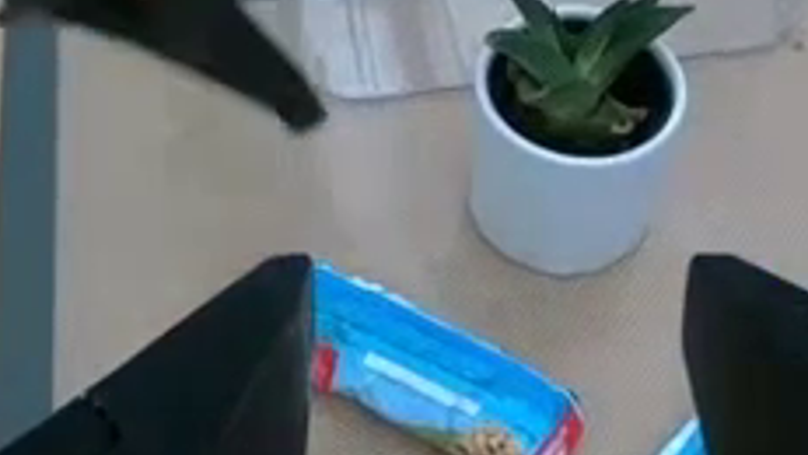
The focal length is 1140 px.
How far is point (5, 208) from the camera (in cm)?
46.0
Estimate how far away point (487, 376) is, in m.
0.38
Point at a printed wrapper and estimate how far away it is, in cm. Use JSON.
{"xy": [438, 383], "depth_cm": 38.2}
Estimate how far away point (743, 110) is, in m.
0.49
